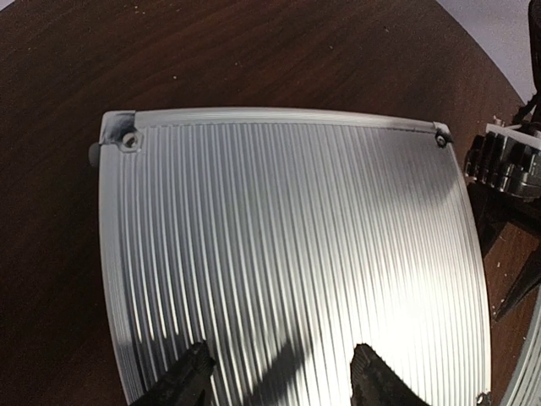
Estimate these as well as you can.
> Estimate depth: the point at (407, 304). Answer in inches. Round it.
Its depth is about 5 in.
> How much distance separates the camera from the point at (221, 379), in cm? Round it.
Maybe 9 cm.
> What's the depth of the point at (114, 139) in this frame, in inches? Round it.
Approximately 4 in.
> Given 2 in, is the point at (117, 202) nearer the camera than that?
No.
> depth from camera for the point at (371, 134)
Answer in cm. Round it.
Roughly 14 cm from the viewpoint.
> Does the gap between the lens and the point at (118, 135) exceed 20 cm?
No.
